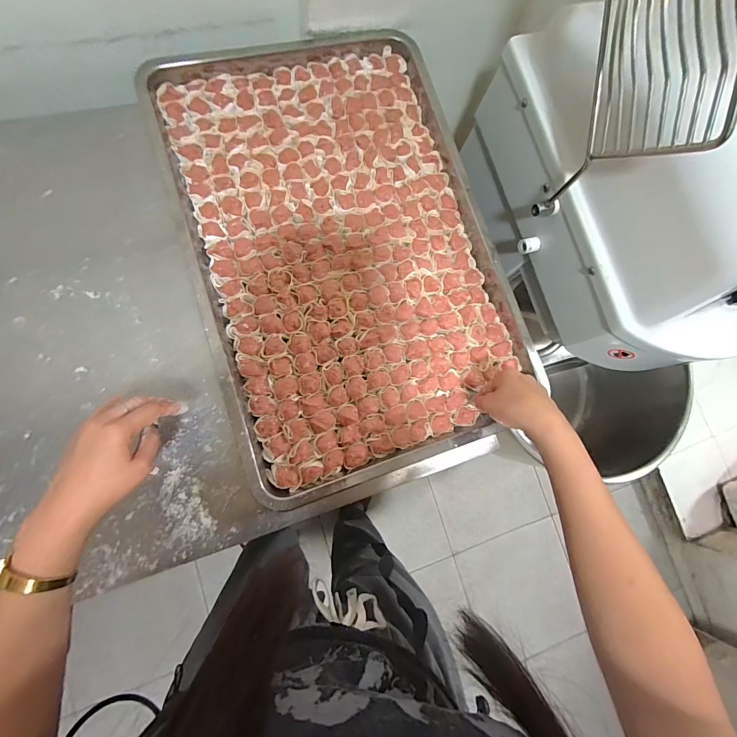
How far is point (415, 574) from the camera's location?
1.22m

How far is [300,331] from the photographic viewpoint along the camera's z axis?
1.508ft

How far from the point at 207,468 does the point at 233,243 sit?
0.928 feet

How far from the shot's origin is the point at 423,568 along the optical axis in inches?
48.64

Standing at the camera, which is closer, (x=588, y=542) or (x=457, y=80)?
(x=588, y=542)

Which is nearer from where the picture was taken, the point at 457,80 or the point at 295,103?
the point at 295,103

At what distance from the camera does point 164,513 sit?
427 millimetres

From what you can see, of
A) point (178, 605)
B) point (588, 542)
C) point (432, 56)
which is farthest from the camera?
point (432, 56)

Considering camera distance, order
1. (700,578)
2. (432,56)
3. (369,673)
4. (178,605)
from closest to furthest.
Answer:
(369,673) → (178,605) → (432,56) → (700,578)

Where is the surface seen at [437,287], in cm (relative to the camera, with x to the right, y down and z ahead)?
(9.4, -11.0, 49.2)

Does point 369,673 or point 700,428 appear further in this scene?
point 700,428

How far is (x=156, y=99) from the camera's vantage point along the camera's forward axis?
0.47m

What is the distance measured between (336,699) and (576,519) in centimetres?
23.7

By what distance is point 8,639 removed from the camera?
25.7 centimetres

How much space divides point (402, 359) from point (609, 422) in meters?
0.75

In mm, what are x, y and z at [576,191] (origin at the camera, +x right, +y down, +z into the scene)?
(278, -236, 484)

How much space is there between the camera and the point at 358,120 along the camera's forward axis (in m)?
0.51

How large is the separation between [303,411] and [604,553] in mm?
321

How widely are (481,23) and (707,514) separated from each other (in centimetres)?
163.5

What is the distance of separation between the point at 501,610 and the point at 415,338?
1.13 meters

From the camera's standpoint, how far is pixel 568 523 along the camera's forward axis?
321 mm

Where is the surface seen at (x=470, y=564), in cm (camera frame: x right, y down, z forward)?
(35.1, 67.3, 124.7)

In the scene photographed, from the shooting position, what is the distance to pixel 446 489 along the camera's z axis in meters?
1.27
